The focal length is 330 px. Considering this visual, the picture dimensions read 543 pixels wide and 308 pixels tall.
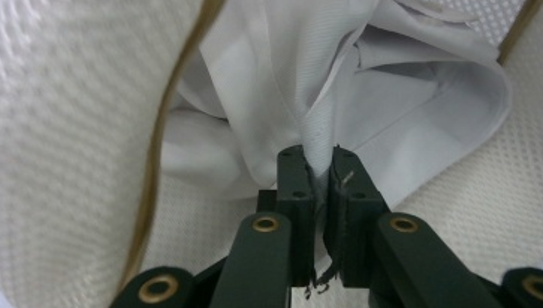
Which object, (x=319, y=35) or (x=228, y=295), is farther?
(x=319, y=35)

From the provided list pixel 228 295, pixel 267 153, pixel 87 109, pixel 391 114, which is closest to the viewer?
pixel 228 295

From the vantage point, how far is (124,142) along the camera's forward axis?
79mm

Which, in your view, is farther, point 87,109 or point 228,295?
point 87,109

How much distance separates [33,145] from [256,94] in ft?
0.208

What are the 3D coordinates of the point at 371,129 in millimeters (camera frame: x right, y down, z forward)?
(47, -11, 149)

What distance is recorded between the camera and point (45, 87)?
68 millimetres

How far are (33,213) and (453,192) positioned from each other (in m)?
0.145

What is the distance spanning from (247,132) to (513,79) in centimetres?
12.1

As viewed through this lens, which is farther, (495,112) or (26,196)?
(495,112)

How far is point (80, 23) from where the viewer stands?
66 mm

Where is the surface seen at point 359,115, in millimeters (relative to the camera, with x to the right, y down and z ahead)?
(41, -18, 149)

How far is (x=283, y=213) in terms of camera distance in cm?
7.5

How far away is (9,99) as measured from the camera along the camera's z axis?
67 mm

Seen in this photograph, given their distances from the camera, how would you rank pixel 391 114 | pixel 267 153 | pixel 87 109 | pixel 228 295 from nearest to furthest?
pixel 228 295
pixel 87 109
pixel 267 153
pixel 391 114

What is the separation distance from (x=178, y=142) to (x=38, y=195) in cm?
7.0

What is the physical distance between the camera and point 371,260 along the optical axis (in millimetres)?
73

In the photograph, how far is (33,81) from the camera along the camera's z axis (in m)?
0.067

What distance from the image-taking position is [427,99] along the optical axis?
160mm

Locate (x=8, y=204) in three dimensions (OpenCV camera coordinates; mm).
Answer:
(-57, 11, 73)

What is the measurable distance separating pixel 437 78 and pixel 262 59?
10.5 centimetres

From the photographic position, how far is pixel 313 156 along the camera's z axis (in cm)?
9.3

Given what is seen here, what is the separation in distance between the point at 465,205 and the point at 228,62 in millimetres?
112
